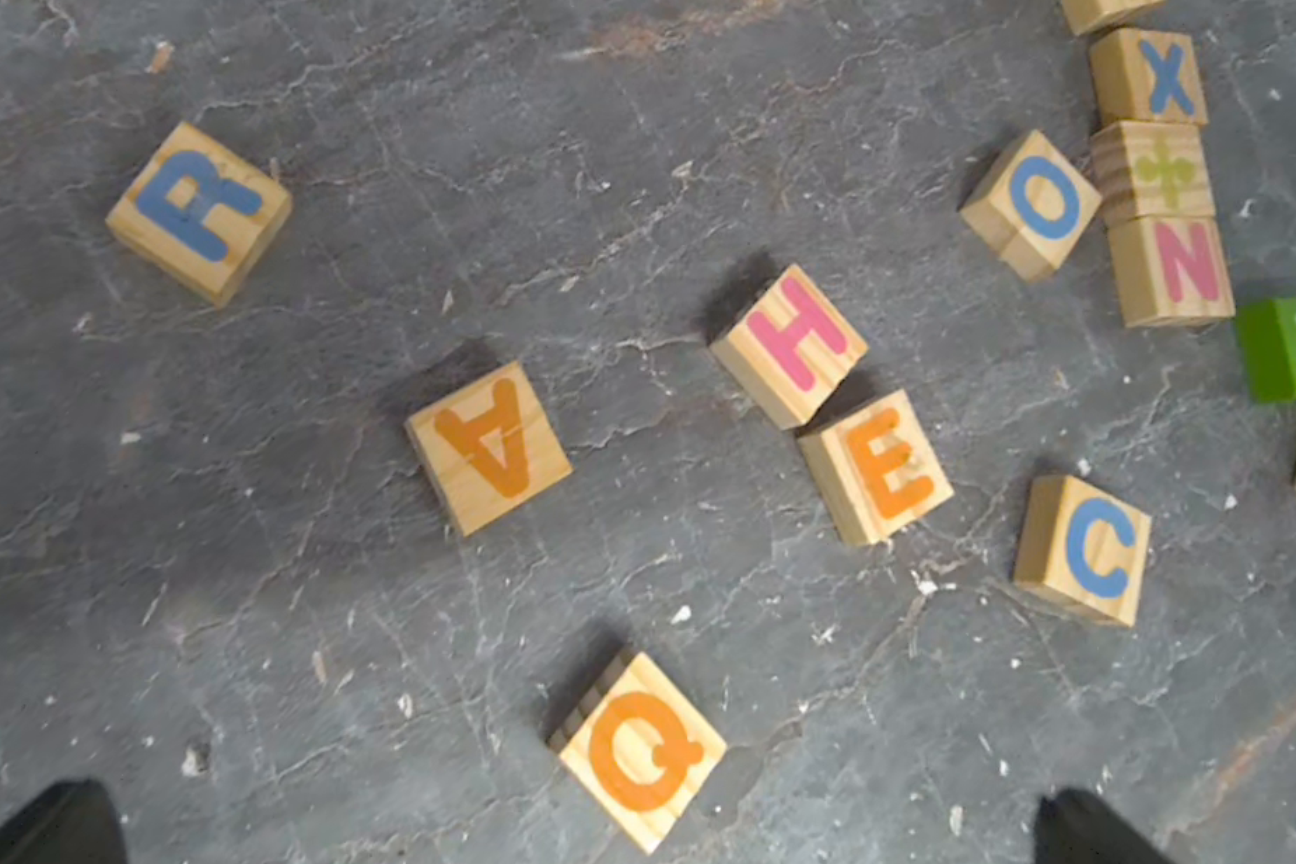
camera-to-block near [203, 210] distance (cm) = 21.8
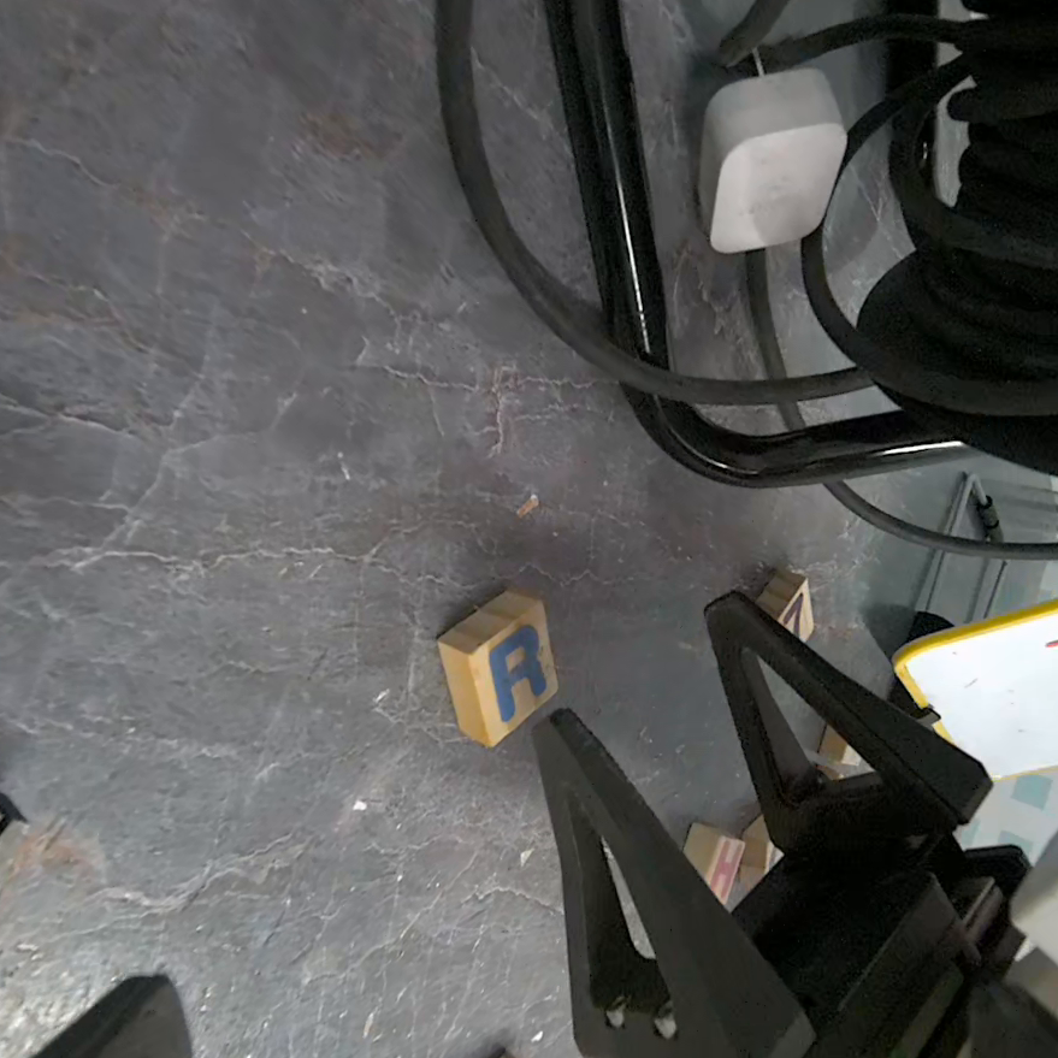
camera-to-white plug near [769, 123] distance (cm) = 22.2
